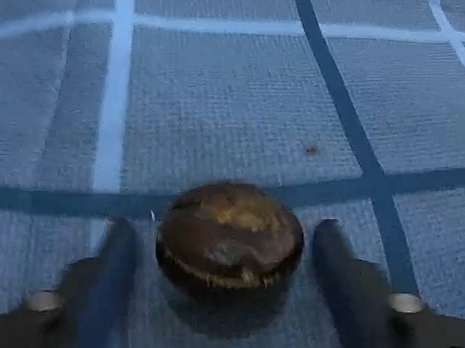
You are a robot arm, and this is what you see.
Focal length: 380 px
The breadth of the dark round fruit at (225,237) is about four centimetres.
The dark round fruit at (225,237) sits ten centimetres from the camera.
